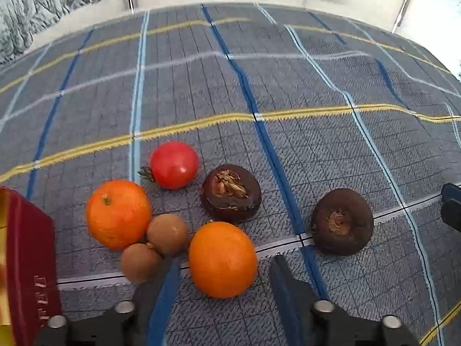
**Of the orange @ 222,254 and the red round fruit @ 172,168, which is a longer way from the camera?**
The red round fruit.

**In this image, is the red round fruit @ 172,168 narrower than 3.1 inches? Reply YES or NO.**
YES.

**I'm wondering whether the orange @ 222,254 is less wide than 1.8 inches. Reply YES or NO.**
YES.

